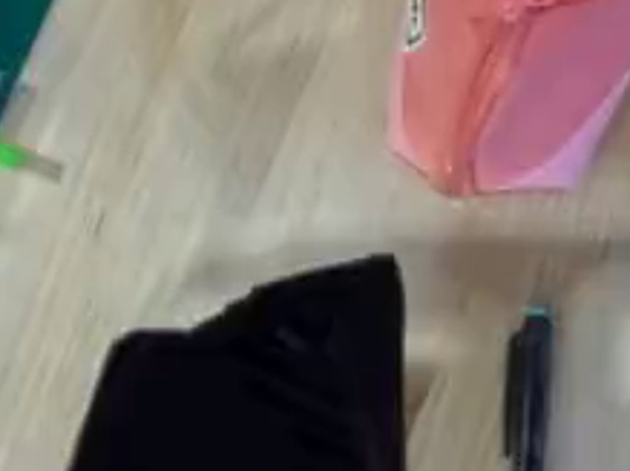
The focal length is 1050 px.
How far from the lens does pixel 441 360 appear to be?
1.326 ft

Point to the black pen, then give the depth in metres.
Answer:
[519, 437], 0.392 metres

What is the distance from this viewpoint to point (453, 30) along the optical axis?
1.124 ft

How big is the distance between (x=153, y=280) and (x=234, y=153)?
5.9cm

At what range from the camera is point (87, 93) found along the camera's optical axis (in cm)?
43.3

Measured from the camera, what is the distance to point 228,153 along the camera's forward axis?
1.389ft

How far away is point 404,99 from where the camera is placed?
1.275 feet

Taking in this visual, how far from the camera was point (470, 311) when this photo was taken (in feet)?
1.328

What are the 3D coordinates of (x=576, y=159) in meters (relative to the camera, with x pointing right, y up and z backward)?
(0.098, 0.028, -0.384)

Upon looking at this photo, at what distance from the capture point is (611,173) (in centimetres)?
40.4

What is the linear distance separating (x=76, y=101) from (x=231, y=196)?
7.5 centimetres

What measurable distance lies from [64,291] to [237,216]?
0.244ft

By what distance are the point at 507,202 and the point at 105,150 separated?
6.42 inches

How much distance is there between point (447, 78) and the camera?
13.82 inches

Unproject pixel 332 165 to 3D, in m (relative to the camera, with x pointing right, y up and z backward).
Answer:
(0.007, 0.028, -0.418)
